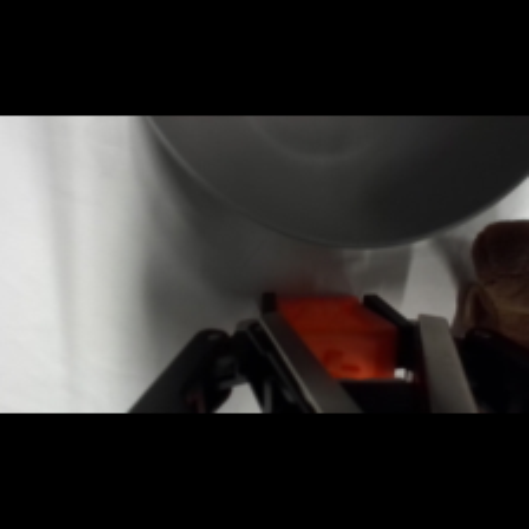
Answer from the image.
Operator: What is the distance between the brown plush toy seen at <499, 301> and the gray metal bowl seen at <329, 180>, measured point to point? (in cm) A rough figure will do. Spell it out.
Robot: ten centimetres
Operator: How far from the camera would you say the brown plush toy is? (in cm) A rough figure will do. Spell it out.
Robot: fourteen centimetres
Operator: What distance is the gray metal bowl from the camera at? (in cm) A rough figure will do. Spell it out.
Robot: fifteen centimetres
